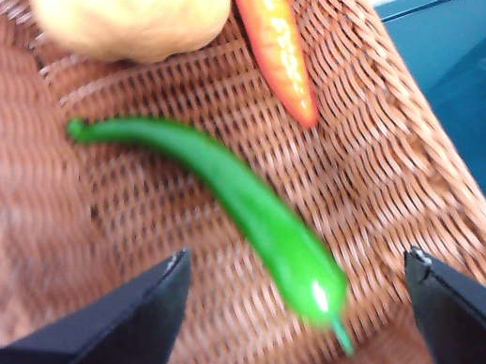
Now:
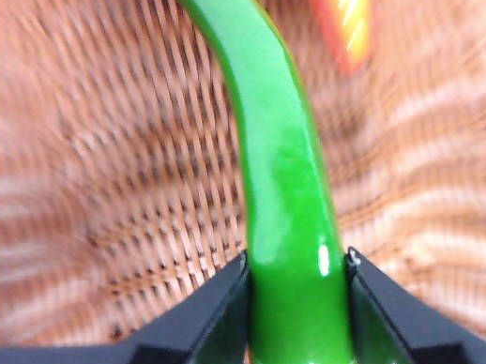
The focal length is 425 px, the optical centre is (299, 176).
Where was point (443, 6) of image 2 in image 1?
[362, 70]
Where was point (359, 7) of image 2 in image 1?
[304, 81]
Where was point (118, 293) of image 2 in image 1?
hidden
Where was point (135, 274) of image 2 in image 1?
hidden
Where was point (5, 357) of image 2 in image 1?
on the gripper
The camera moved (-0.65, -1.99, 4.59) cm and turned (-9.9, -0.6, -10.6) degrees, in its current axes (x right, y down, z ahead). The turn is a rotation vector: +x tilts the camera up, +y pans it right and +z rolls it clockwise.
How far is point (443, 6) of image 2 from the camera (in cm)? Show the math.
Same point in image 1: (362, 70)
Lens distortion: small
Corrected for the turn = (362, 70) rotated by (9.9, 0.6, 10.6) degrees = (397, 3)
Parallax in x = 397 - 443 = -46 px
Pixels from centre = 397 - 299 = 98 px
Depth = (focal length * move right - pixels from centre * move ahead) / parallax = (425 * (-0.65) - 98 * 4.59) / (-46) = (-276.25 - 449.82) / (-46) = -726.07 / (-46) = 15.8 cm
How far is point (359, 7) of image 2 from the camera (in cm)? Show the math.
Same point in image 1: (304, 81)
Lens distortion: small
Corrected for the turn = (304, 81) rotated by (9.9, 0.6, 10.6) degrees = (334, 4)
Parallax in x = 334 - 359 = -25 px
Pixels from centre = 334 - 299 = 35 px
Depth = (focal length * move right - pixels from centre * move ahead) / parallax = (425 * (-0.65) - 35 * 4.59) / (-25) = (-276.25 - 160.65) / (-25) = -436.9 / (-25) = 17.5 cm
